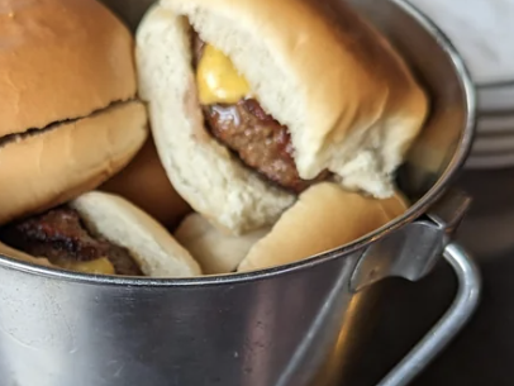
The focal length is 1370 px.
The beef patty at [253, 136] sits 38.9 centimetres from the camera.
